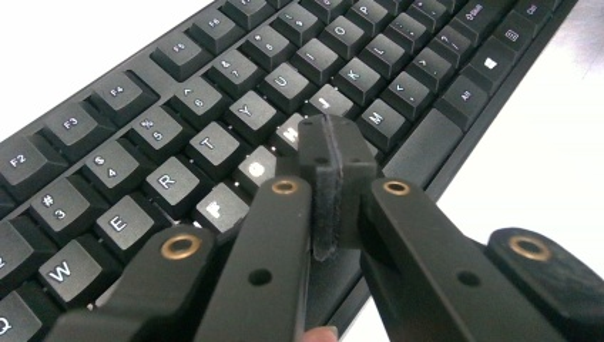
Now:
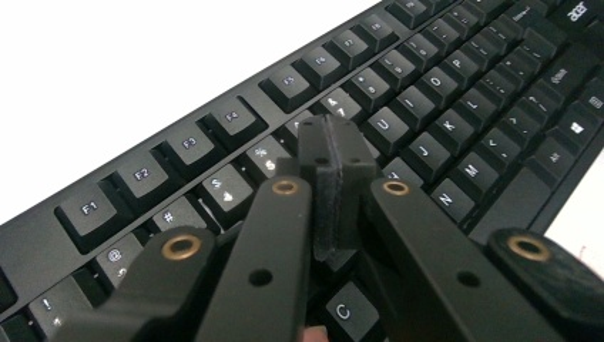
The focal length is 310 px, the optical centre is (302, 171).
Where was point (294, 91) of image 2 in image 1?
[184, 57]
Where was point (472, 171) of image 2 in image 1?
[376, 119]
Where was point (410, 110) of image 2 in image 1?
[311, 63]
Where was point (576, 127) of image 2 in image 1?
[489, 63]
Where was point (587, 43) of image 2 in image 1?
out of view
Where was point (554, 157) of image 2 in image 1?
[466, 96]
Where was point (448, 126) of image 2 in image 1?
[351, 75]
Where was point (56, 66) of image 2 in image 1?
out of view
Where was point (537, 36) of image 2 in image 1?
out of view
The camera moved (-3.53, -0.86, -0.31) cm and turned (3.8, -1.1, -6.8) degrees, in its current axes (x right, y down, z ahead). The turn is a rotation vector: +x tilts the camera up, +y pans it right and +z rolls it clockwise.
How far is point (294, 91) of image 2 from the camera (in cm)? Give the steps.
Same point in image 1: (184, 57)
Lens distortion: small
With the camera's turn undone = (184, 57) rotated by (-3.8, 1.1, 6.8) degrees = (206, 68)
Parallax in x = 206 - 294 = -88 px
Pixels from centre = 206 - 302 = -96 px
Depth = (focal length * move right - pixels from centre * move ahead) / parallax = (310 * (-3.53) - (-96) * (-0.31)) / (-88) = (-1094.3 - 29.76) / (-88) = -1124.06 / (-88) = 12.8 cm
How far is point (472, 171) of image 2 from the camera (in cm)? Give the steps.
Same point in image 1: (376, 119)
Lens distortion: small
With the camera's turn undone = (376, 119) rotated by (-3.8, 1.1, 6.8) degrees = (386, 149)
Parallax in x = 386 - 472 = -86 px
Pixels from centre = 386 - 302 = 84 px
Depth = (focal length * move right - pixels from centre * move ahead) / parallax = (310 * (-3.53) - 84 * (-0.31)) / (-86) = (-1094.3 - (-26.04)) / (-86) = -1068.26 / (-86) = 12.4 cm
